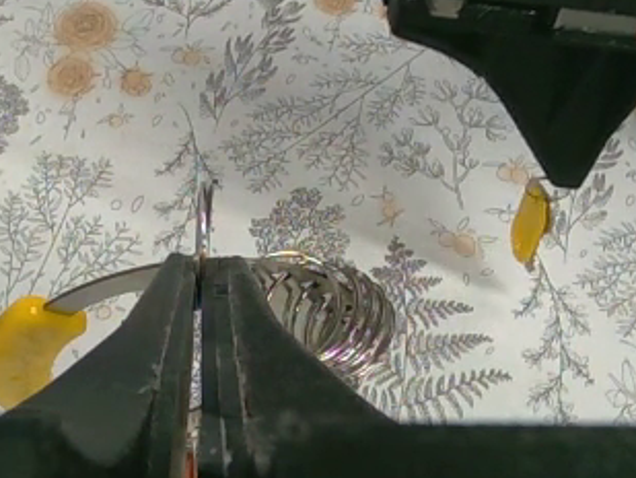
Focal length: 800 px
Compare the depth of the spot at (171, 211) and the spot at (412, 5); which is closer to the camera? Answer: spot at (412, 5)
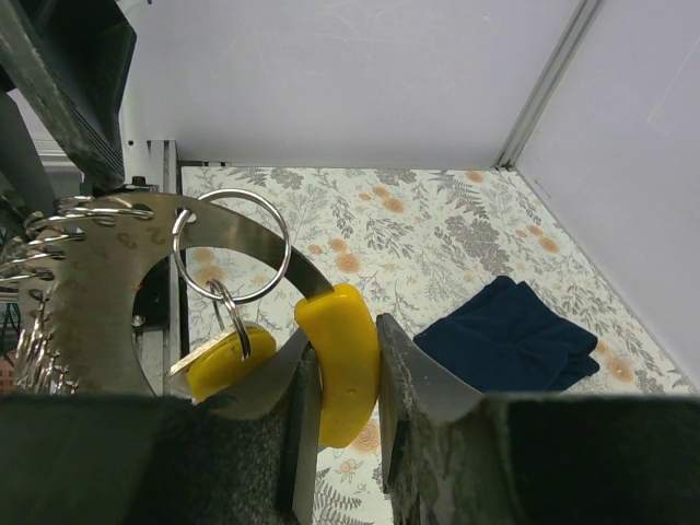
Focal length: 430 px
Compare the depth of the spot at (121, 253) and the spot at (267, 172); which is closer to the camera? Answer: spot at (121, 253)
